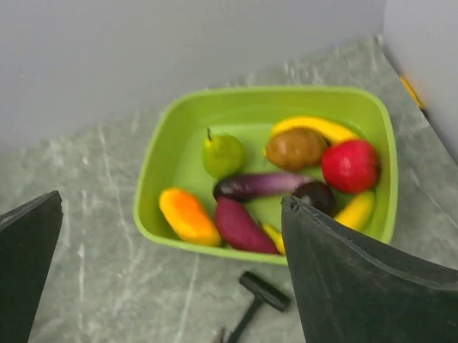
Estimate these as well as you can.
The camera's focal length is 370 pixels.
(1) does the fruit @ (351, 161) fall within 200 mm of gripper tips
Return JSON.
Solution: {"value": false}
